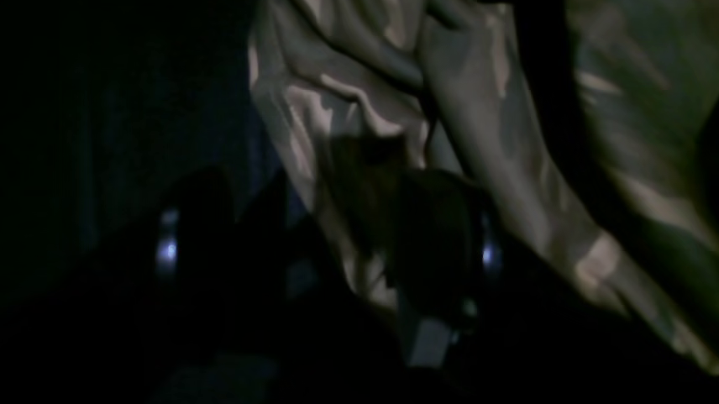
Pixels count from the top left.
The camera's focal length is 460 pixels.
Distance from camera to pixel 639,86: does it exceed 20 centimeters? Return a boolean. false
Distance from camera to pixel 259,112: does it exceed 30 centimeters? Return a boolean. false
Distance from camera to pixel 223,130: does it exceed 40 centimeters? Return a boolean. false
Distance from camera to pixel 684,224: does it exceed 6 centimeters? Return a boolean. true
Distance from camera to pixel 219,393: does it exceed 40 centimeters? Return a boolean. false
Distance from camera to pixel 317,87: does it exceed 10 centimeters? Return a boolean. true
